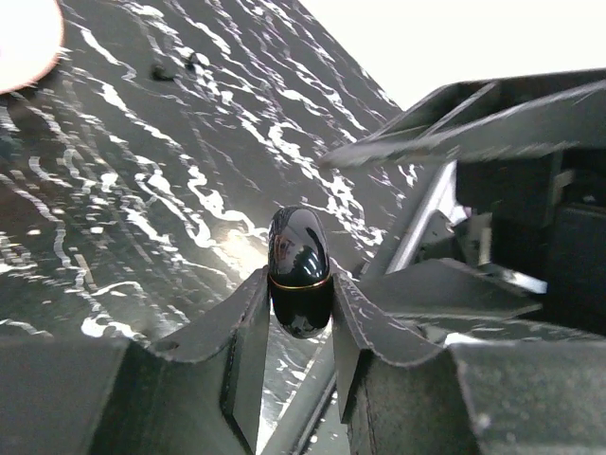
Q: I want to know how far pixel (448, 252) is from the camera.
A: Roughly 49.6 centimeters.
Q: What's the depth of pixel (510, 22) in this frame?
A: The camera is 55.8 centimeters from pixel (510, 22).
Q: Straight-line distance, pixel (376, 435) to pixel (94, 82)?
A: It comes to 45.4 centimeters.
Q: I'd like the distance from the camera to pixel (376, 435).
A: Approximately 6.6 centimeters.
